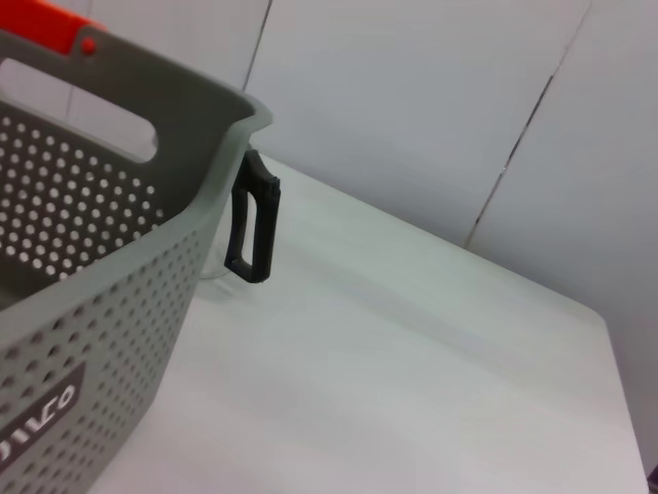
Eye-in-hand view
Estimate the true distance between pixel [369, 271] and pixel [580, 345].
[a] 25.4 cm [b] 44.1 cm
-> a
pixel [330, 475] vs pixel [330, 181], which is further away
[a] pixel [330, 475] [b] pixel [330, 181]
-> b
Work out how far pixel [535, 417] is from the camera's viewpoint.
[a] 110.4 cm [b] 472.2 cm [c] 228.3 cm [d] 53.4 cm
-> d
Is distance camera to pixel [315, 262] smaller than 140 cm?
[a] No [b] Yes
-> b
